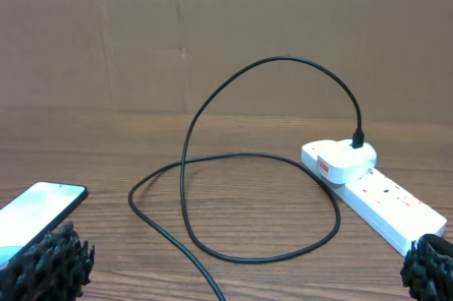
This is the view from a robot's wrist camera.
A tight bounding box around the power strip at 402,218 must grow to also include the phone at 15,228. Which side edge has to be pushed outward, the left or right one?

Left

To get rid of the power strip at 402,218 with a single half-width crop, which side should I cut away, left or right?

Right

If the goal is to get the phone at 15,228 farther from the photo's vertical midline, should I tap its right or left side?

Right

